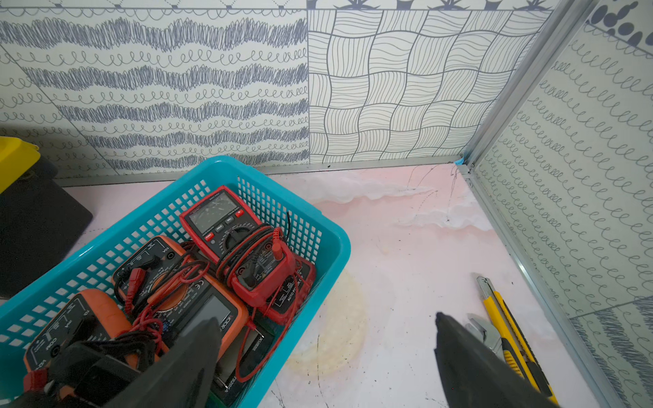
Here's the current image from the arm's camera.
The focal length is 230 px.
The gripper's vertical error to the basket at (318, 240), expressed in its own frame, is 10.1 centimetres down.
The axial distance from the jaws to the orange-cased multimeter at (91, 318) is 9.3 centimetres.
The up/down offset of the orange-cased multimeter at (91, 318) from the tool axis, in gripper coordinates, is 11.8 centimetres down.
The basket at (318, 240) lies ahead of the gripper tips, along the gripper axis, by 19.7 centimetres.
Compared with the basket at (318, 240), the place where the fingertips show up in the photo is lower.
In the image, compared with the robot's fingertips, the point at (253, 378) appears lower.
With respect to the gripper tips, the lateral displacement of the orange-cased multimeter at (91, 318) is 23.8 centimetres left.
